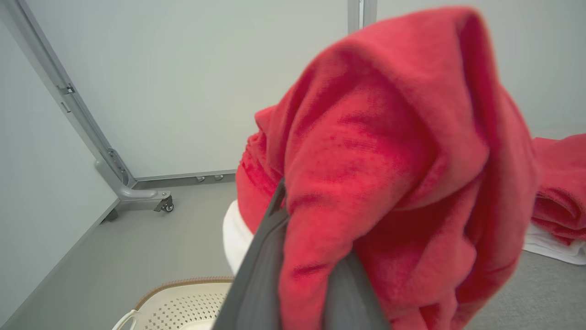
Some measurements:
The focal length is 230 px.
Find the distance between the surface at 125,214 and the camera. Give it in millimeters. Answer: 922 millimeters
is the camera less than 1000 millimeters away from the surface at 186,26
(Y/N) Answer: Y
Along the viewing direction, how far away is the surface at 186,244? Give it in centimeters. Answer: 75.3 centimeters
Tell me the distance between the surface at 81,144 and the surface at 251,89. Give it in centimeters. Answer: 61.3 centimeters
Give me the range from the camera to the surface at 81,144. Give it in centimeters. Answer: 74.4 centimeters
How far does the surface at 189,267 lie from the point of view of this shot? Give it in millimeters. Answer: 678 millimeters
